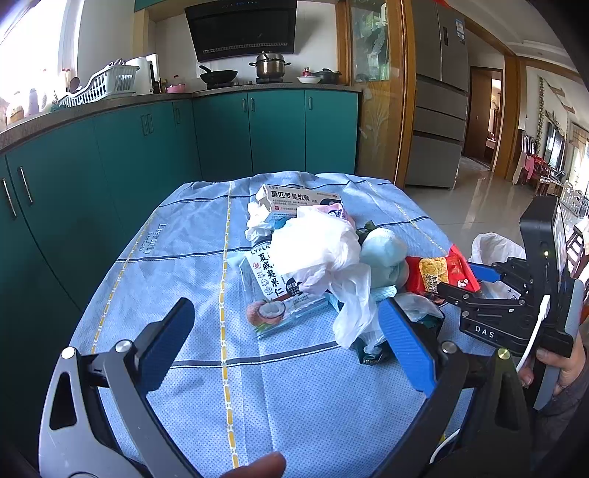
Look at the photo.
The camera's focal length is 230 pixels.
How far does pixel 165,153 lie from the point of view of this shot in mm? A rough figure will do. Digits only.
1037
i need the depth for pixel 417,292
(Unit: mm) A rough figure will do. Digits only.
215
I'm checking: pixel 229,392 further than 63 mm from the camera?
yep
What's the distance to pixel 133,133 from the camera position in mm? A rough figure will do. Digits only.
719
